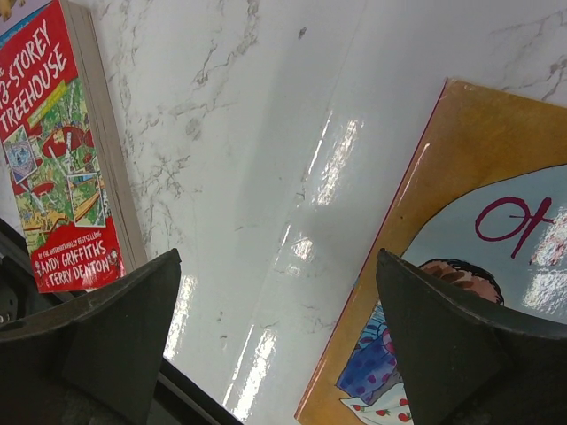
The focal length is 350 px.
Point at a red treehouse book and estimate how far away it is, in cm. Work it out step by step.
Pixel: (46, 136)
Endpoints: (22, 28), (81, 289)
Size in pixels = sqrt((81 - 22)**2 + (289 - 28)**2) = 268 px
Physical size ~ 19.8 cm
Depth = focal length * physical size / size in pixels = 350 * 19.8 / 268 = 25.9 cm
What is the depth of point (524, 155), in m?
0.133
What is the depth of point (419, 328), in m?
0.104
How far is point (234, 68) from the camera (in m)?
0.195
